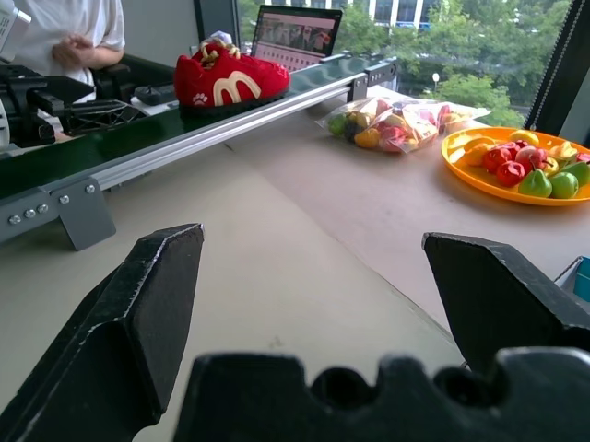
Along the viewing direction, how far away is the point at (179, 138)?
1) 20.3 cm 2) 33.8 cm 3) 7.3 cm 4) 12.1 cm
2
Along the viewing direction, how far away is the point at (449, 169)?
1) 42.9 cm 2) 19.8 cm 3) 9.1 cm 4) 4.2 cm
1
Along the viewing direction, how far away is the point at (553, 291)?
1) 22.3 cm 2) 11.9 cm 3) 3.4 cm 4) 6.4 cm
4
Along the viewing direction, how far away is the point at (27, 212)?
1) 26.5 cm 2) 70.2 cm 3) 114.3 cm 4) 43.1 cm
1
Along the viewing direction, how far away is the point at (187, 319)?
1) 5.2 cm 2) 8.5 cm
2
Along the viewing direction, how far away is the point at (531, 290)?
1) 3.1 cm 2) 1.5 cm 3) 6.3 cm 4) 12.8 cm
3
